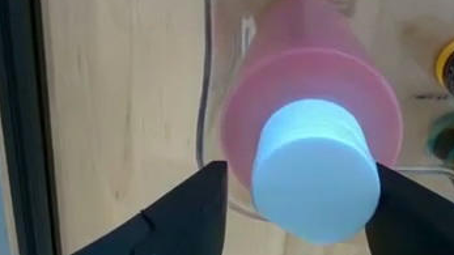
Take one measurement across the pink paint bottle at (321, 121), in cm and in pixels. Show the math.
Actual size ≈ 4.9 cm
Edges: (235, 85), (396, 153)
Size in the image = √((396 − 235)² + (153 − 85)²) = 175 px
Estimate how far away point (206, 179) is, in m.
0.092
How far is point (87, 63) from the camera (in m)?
0.252
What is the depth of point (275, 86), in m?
0.113
